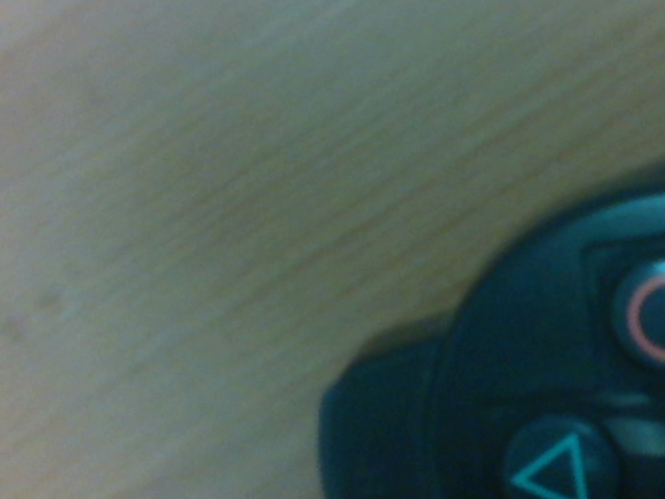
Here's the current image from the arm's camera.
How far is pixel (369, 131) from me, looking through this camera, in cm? It's 14 cm away.
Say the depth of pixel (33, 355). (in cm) Pixel (33, 355) sits about 15 cm away.
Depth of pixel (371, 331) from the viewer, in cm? I'd estimate 15 cm.
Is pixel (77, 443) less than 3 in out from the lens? No.
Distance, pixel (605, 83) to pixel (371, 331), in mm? Close to 41 mm.
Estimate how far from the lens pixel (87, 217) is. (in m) The camera is 0.15 m from pixel (87, 217).
